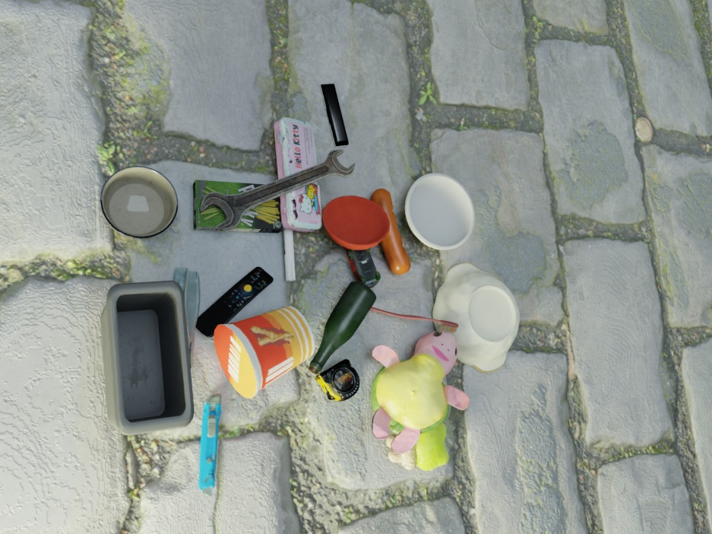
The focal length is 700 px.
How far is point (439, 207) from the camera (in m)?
1.313
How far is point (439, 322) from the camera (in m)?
1.260
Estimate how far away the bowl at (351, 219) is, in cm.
124.5
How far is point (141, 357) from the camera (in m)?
0.941
